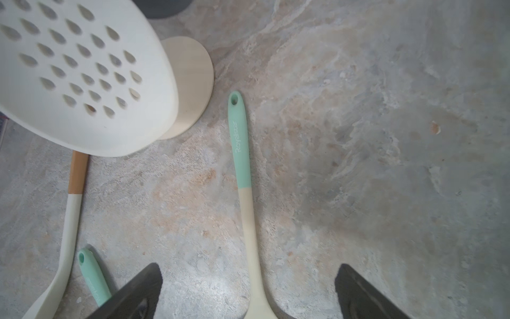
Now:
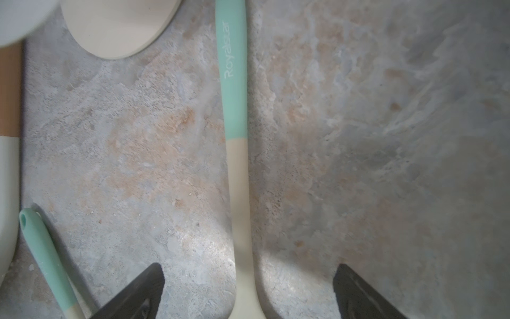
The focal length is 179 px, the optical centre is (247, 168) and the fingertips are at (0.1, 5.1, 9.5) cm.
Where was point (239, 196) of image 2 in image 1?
[248, 224]
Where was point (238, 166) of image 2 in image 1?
[246, 204]
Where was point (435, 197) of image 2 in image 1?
[365, 215]
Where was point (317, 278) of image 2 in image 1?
[304, 277]
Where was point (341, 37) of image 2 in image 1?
[300, 127]
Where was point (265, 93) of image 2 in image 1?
[260, 158]
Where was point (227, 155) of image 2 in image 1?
[239, 198]
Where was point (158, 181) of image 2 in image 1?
[190, 219]
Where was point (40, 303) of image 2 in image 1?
out of view
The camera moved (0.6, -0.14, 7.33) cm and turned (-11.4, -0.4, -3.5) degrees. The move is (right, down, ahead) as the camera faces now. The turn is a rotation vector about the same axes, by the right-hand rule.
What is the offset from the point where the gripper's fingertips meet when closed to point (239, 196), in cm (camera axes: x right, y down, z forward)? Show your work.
In image 1: (248, 224)
Lens distortion: small
With the camera's turn undone = (248, 224) rotated by (11.4, 0.4, 3.5) degrees = (247, 187)
Disparity in y = 187 - 196 = -9 px, too small to triangulate
Depth by eye: about 12.2 cm
Right of the camera = (x - centre x) * depth / focal length = (239 - 247) * 12.2 / 179 = -0.5 cm
Down from the camera = (y - centre y) * depth / focal length = (196 - 168) * 12.2 / 179 = 1.9 cm
Offset = (right, down, depth) - fingertips = (-0.5, 1.9, 12.2) - (0.1, 5.1, 9.5) = (-0.6, -3.2, 2.7) cm
Would closing now pinch that exact spot? no
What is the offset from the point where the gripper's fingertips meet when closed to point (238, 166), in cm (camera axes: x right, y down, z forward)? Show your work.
In image 1: (246, 204)
Lens distortion: small
With the camera's turn undone = (246, 204) rotated by (11.4, 0.4, 3.5) degrees = (246, 168)
Disparity in x = 246 - 238 = 8 px, too small to triangulate
Depth by eye: about 12.1 cm
Right of the camera = (x - centre x) * depth / focal length = (238 - 247) * 12.1 / 179 = -0.6 cm
Down from the camera = (y - centre y) * depth / focal length = (166 - 168) * 12.1 / 179 = -0.1 cm
Offset = (right, down, depth) - fingertips = (-0.6, -0.1, 12.1) - (0.1, 5.1, 9.5) = (-0.7, -5.2, 2.6) cm
Would closing now pinch that exact spot? no
